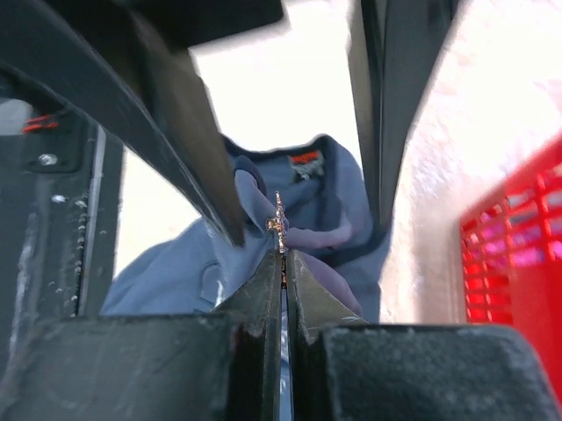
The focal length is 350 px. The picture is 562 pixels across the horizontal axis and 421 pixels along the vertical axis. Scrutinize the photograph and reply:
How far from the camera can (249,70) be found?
1.424 feet

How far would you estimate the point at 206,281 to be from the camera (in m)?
0.36

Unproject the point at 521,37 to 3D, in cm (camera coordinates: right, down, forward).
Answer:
(29.1, -22.4, 42.6)

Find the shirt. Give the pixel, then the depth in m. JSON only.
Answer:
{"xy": [176, 263], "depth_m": 0.355}

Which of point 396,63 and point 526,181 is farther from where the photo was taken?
point 526,181

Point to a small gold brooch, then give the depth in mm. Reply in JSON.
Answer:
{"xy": [279, 226], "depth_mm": 141}

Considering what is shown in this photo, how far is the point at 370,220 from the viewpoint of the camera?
37.3 cm

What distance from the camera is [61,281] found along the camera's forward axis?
0.39m

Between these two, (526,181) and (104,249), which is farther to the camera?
(104,249)

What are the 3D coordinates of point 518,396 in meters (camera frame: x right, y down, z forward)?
(0.020, 0.015, 0.029)

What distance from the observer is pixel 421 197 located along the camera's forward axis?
0.40m

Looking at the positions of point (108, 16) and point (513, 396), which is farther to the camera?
point (108, 16)

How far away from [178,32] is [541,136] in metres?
0.44

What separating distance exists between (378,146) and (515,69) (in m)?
0.43

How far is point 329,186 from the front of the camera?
38.6 centimetres

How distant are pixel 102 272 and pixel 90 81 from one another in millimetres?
373

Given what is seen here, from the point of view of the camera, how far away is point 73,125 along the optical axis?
42.2cm

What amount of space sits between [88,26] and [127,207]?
0.37 m

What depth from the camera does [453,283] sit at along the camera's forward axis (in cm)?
37.6
